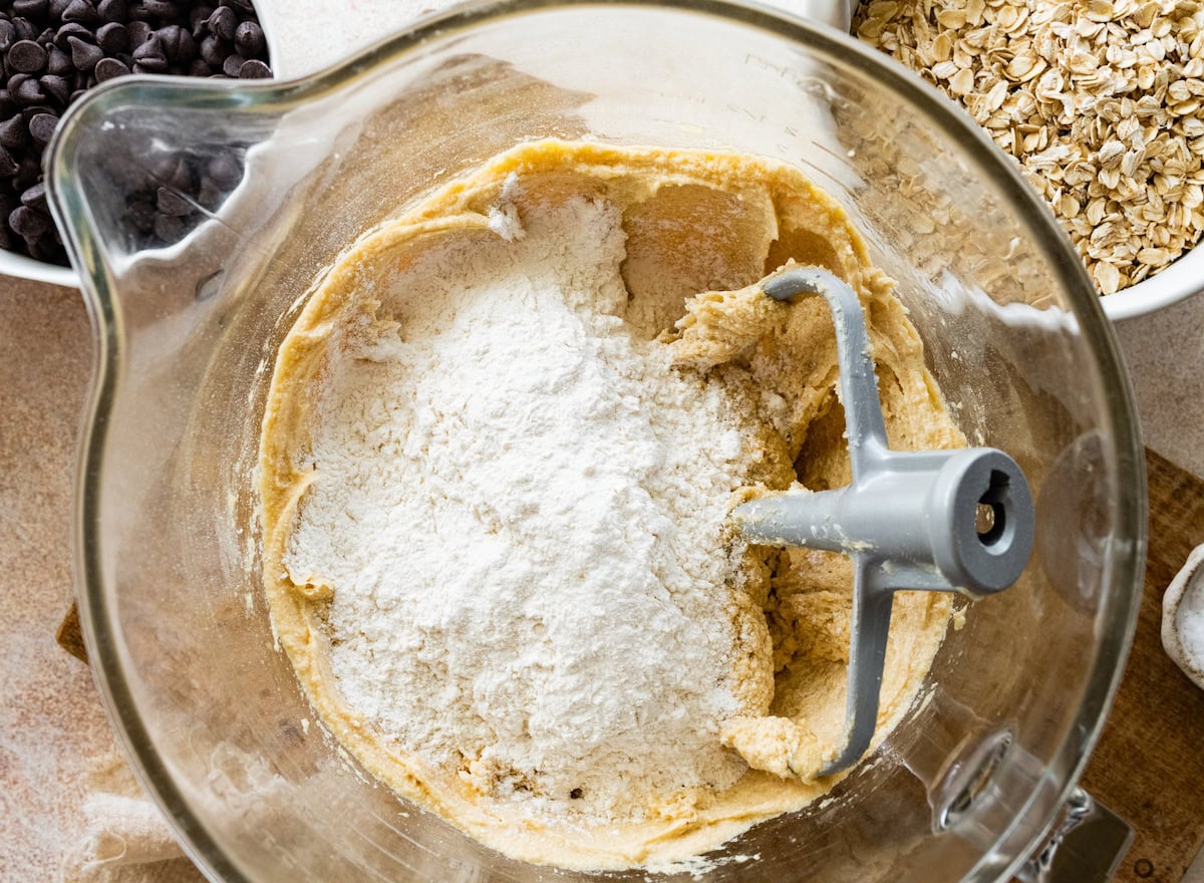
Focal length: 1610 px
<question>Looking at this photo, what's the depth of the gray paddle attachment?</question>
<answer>32.8 cm</answer>
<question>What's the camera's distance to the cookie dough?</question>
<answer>39.9 cm</answer>
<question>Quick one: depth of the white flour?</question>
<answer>38.1 cm</answer>
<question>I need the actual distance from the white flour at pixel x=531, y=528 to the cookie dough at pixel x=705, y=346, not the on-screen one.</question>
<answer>6.4 cm</answer>
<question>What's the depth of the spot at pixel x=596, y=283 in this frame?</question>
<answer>40.8 cm</answer>
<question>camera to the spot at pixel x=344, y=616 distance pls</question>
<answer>40.2 cm</answer>
